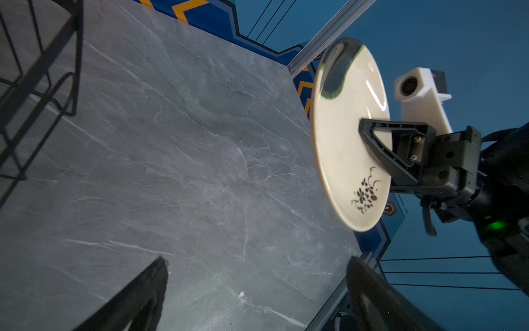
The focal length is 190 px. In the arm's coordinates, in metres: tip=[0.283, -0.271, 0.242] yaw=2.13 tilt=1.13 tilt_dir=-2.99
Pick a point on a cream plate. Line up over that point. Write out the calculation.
Cream plate: at (348, 92)
Spot straight below the gripper: (146, 274)
Error right in the picture ≈ 0.077 m
Error up in the picture ≈ 0.137 m
Picture right, in the arm's axes = (cos(yaw), sin(yaw)) = (cos(2.13), sin(2.13)) = (-0.531, 0.848)
Picture up, in the arm's axes = (-sin(yaw), cos(yaw)) = (-0.848, -0.531)
Move = error right × picture right + error up × picture up = 0.077 × (-0.531, 0.848) + 0.137 × (-0.848, -0.531) = (-0.157, -0.007) m
New position = tip + move = (0.283, -0.271) + (-0.157, -0.007) = (0.126, -0.278) m
Length of the move = √((-0.157)² + (-0.007)²) = 0.157 m
Lined up before the move (within 0.02 m)? 0.157 ≥ 0.02, so no
